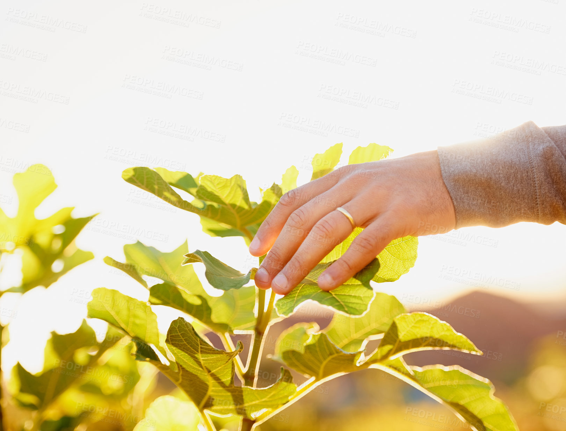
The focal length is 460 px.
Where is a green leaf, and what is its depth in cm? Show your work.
Location: (209, 197)
Edge pixels: (122, 176), (269, 212)
Size in the image = sqrt((269 - 122)^2 + (212 - 176)^2) = 151 px
Real size ≈ 13.0 cm
Depth = focal length * real size / size in the image = 460 * 13.0 / 151 = 39.6 cm
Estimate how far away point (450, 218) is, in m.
0.434
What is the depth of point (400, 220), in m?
0.379
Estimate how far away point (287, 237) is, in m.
0.371
